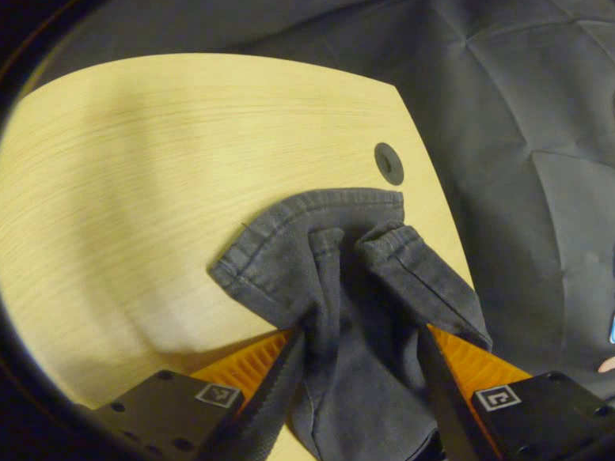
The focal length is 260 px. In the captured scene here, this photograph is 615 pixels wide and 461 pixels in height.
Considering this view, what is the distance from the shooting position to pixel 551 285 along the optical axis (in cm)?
42.8

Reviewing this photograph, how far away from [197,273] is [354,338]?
0.407 feet

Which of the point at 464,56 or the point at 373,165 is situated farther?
the point at 464,56

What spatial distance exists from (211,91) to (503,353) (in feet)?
3.41

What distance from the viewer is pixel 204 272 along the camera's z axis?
0.14 meters

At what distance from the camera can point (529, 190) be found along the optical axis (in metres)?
0.44

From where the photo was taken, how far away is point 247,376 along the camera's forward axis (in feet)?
0.30

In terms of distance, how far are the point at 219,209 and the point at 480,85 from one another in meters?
0.73

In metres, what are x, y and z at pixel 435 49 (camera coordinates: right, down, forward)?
(0.350, -0.642, 0.511)

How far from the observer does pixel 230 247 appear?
0.478 ft

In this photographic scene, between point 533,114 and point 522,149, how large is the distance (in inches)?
4.73

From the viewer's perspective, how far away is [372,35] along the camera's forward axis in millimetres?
639

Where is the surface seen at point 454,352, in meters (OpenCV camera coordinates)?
(0.066, 0.069, 0.093)

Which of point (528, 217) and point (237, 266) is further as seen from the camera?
point (528, 217)

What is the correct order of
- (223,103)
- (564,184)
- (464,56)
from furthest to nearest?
(464,56) > (564,184) > (223,103)

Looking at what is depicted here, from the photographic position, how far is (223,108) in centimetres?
17.6

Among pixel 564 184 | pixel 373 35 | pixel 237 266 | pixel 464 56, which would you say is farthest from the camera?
pixel 373 35

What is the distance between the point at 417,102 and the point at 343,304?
0.72 meters

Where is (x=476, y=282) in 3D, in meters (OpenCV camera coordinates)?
(0.483, 0.182, 0.603)

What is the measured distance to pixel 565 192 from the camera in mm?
367

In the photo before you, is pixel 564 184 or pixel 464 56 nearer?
pixel 564 184

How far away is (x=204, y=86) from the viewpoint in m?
0.17

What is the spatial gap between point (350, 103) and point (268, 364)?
13.45 inches
